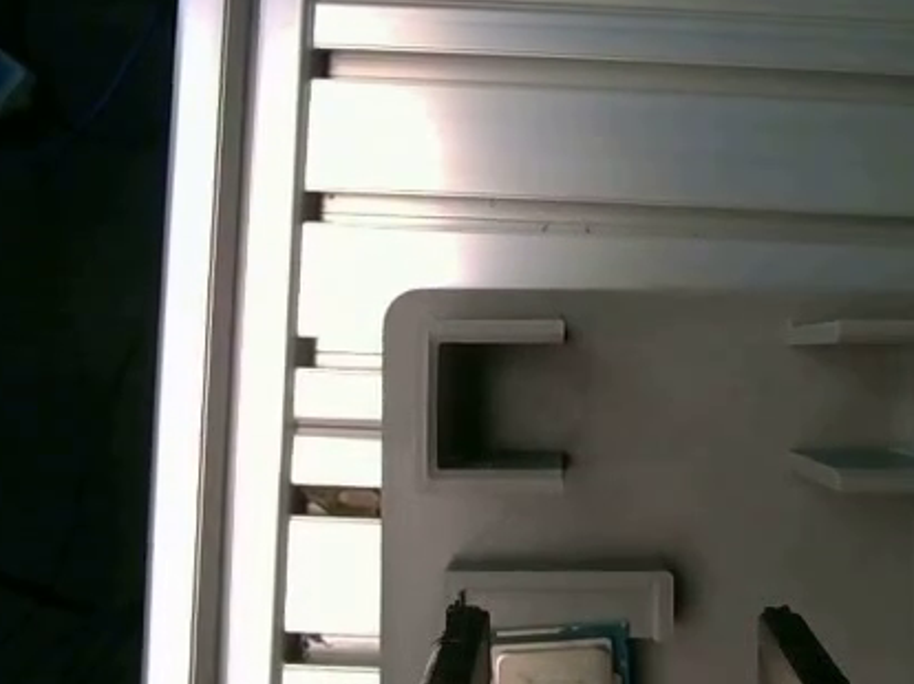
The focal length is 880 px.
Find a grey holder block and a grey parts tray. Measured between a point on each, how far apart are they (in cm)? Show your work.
Grey holder block: at (908, 378), depth ≈ 22.1 cm
Grey parts tray: at (667, 462), depth ≈ 23.0 cm
Difference in the image plane ≈ 6.4 cm
Depth difference = 23.0 - 22.1 = 0.9 cm
Distance = √(difference in the image plane² + depth difference²) = √(6.4² + 0.9²) = 6.5 cm
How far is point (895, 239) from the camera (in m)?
0.241
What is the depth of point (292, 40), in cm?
23.9
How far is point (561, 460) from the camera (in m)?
0.214
